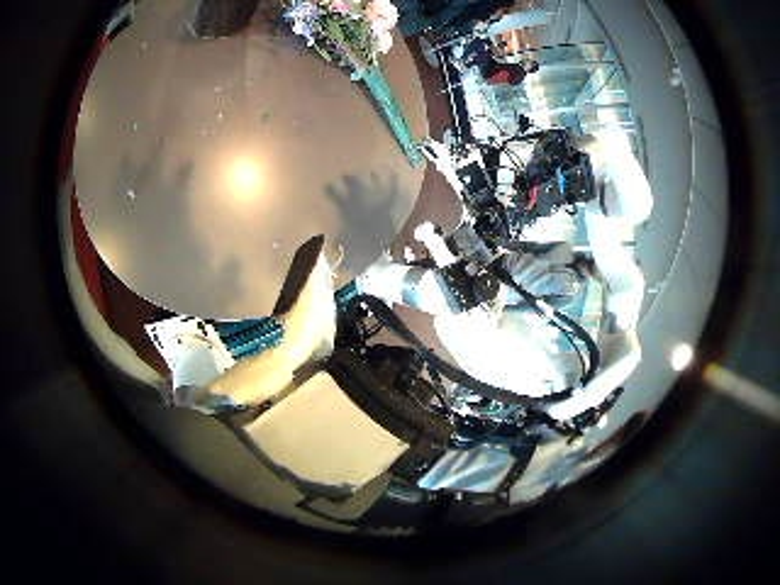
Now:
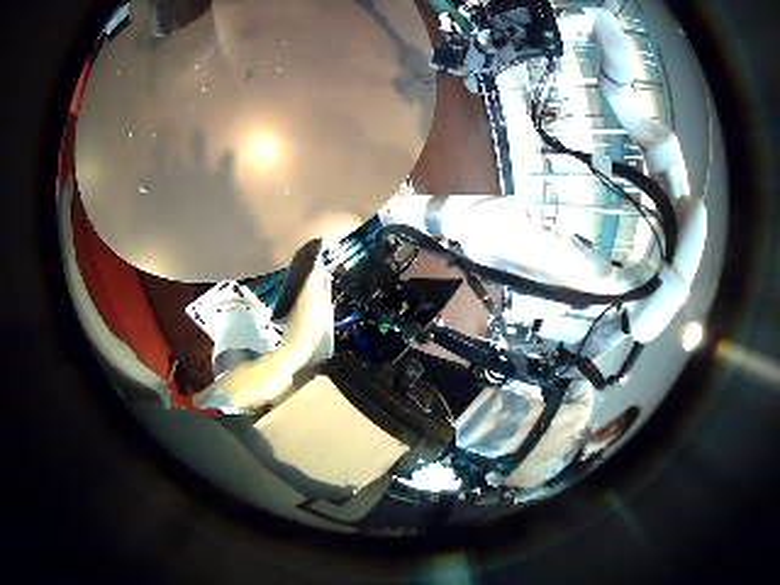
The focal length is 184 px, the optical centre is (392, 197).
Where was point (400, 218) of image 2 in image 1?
[377, 286]
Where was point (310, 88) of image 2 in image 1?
[319, 148]
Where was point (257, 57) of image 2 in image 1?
[277, 102]
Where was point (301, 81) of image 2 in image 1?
[312, 139]
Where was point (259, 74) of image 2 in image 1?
[276, 121]
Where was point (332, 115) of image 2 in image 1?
[333, 179]
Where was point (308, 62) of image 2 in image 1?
[322, 122]
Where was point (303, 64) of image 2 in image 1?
[317, 123]
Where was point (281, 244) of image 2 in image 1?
[259, 294]
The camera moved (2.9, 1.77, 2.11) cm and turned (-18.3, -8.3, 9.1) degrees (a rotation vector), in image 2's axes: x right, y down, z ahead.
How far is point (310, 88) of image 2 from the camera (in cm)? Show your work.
Match in image 1: (319, 148)
Lens distortion: too large to triangulate
Depth ≈ 25.7 cm
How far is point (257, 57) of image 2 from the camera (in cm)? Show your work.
Match in image 1: (277, 102)
Lens distortion: too large to triangulate
Depth ≈ 19.0 cm
